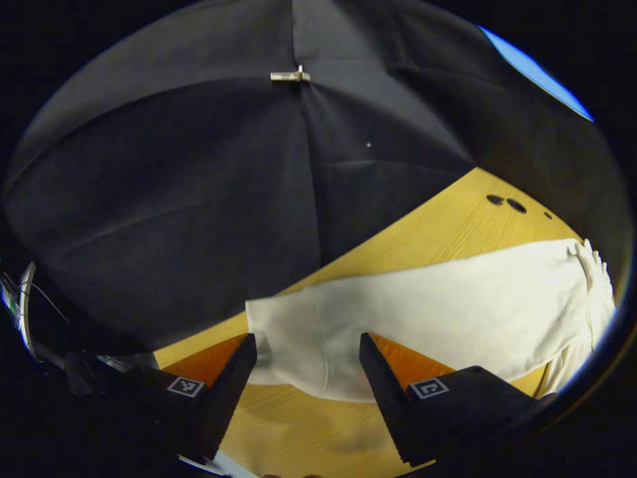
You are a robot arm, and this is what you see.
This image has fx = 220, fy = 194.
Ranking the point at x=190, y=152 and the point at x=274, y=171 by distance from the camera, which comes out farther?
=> The more distant is the point at x=274, y=171.
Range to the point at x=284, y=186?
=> 51.3 centimeters.
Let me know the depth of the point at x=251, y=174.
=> Roughly 46.6 centimeters.
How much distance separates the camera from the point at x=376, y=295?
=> Estimated at 18.6 centimeters.
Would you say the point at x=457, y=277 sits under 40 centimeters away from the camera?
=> yep
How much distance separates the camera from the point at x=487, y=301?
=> The point at x=487, y=301 sits about 16.2 centimeters away.
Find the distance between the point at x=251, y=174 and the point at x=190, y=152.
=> I'd say 16.3 centimeters.
